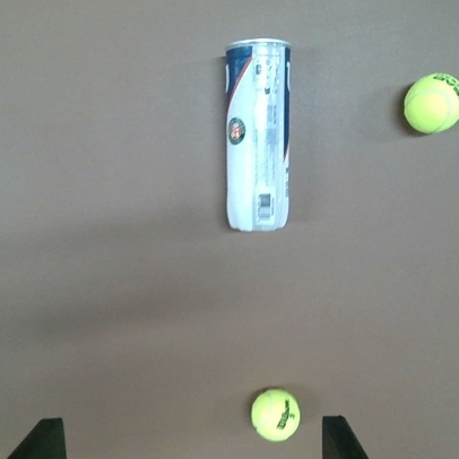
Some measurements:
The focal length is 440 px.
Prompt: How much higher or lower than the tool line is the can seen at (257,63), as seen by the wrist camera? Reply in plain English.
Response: Target offset 242 mm up.

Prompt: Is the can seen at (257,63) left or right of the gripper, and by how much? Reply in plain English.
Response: Best guess: 52 mm right.

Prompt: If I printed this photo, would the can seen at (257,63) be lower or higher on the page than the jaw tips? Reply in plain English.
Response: In the photo, the can seen at (257,63) appears higher than the jaw tips.

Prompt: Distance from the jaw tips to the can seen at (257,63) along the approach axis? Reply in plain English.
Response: 346 mm or so.

